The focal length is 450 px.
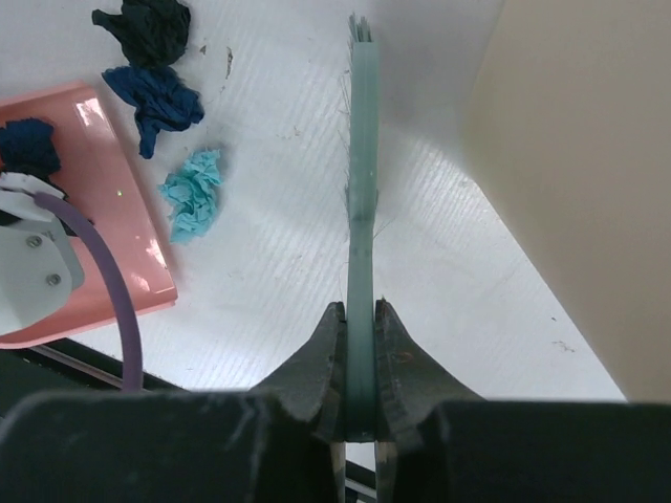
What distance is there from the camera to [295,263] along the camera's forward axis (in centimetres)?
31.2

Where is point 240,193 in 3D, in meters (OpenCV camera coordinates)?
(-0.061, -0.038, 0.300)

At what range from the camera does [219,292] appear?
0.326m

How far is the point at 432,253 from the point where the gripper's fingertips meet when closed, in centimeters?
16.1

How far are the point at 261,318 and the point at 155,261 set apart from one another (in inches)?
3.26

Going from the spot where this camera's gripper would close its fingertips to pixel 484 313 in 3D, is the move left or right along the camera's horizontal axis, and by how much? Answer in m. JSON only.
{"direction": "right", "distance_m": 0.095}

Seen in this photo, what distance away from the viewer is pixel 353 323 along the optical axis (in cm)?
11.2

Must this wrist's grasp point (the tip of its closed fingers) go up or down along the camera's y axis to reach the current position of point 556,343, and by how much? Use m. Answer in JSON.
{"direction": "down", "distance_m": 0.046}

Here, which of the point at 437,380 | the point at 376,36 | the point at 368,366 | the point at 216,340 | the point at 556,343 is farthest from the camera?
the point at 216,340

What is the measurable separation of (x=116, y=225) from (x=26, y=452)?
12.31 inches

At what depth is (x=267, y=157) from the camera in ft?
0.953

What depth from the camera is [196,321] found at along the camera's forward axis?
0.335m

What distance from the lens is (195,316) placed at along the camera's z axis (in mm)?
334

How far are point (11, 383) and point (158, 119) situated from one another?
255 millimetres

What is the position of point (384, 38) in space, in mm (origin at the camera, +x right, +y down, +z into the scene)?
(28, -123, 260)

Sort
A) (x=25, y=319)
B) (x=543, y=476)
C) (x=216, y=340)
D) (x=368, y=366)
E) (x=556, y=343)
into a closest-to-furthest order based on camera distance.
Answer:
1. (x=543, y=476)
2. (x=368, y=366)
3. (x=25, y=319)
4. (x=556, y=343)
5. (x=216, y=340)

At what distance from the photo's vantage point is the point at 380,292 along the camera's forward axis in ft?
1.025

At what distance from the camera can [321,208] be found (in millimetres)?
297

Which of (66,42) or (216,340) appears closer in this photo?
(66,42)

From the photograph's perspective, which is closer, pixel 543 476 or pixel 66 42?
pixel 543 476

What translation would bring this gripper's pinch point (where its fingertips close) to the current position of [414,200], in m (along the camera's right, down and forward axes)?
(0.042, -0.052, 0.140)

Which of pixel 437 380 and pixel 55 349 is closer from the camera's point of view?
pixel 437 380

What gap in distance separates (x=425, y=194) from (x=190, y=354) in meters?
0.209

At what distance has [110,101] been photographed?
0.290m

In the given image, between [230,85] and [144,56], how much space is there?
0.160 feet

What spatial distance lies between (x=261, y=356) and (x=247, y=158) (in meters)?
0.145

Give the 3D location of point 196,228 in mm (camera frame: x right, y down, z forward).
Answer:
(-91, -15, 305)
